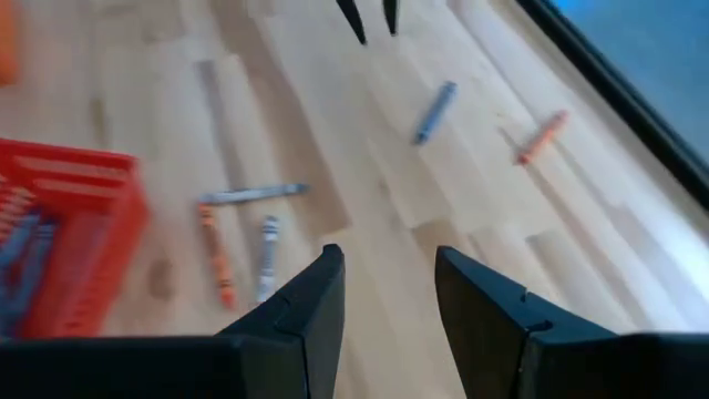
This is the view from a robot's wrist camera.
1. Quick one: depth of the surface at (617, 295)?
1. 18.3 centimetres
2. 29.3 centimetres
2
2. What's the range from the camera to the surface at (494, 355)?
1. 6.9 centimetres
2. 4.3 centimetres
1
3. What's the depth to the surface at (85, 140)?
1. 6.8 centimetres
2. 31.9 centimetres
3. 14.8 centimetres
2
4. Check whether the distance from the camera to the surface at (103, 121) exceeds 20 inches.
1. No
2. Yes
1
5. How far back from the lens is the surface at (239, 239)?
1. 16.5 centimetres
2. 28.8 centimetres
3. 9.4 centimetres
2
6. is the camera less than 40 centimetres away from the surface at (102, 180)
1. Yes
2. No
1
